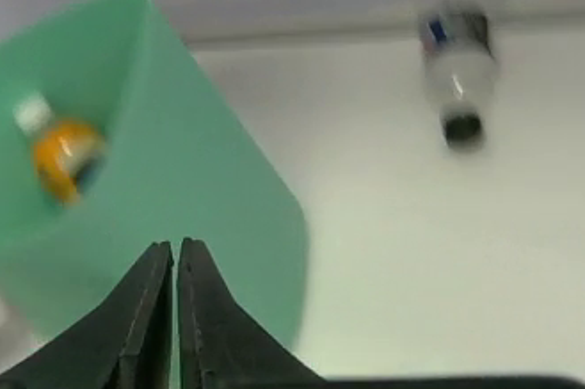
Q1. How far should the hand move laterally to line up with the white cap near [32, 111]?
A1. left by 12.8 centimetres

Q2. distance left right from fingers to the orange bottle near [68, 150]?
A2. left by 9.7 centimetres

Q3. What is the forward (approach-axis) distance from the jaw tips to the orange bottle near [68, 150]?
A3. 28.6 centimetres

Q4. How much farther forward along the gripper's axis is the white cap near [32, 111] than the fingertips?
A4. 31.9 centimetres

